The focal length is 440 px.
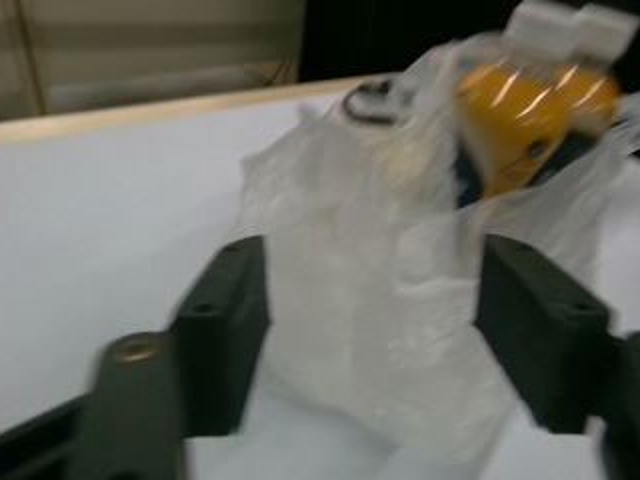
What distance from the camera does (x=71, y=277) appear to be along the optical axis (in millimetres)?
237

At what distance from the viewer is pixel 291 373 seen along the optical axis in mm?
206

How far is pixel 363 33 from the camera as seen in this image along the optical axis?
4.048 ft

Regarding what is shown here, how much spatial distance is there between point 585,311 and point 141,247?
24.7 cm

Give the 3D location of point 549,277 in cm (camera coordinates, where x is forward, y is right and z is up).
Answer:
(8.0, 4.3, -0.7)

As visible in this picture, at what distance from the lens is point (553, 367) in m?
0.070

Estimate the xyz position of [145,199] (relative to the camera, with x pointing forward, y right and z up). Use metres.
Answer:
(0.301, -0.120, 0.028)

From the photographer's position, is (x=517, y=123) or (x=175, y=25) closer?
(x=517, y=123)

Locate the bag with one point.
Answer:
(389, 271)

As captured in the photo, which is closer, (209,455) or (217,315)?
(217,315)

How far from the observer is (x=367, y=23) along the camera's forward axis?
1.215 metres

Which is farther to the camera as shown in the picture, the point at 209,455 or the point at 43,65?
the point at 43,65

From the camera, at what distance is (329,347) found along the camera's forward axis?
0.209 meters

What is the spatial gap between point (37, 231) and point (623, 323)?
1.268ft

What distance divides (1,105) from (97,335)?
1.504 m

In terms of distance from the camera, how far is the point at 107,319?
0.727 ft

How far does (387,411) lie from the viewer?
0.657 feet

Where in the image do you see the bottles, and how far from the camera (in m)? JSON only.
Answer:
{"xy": [533, 105], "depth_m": 0.195}

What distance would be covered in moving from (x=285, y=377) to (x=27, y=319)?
12.8 cm
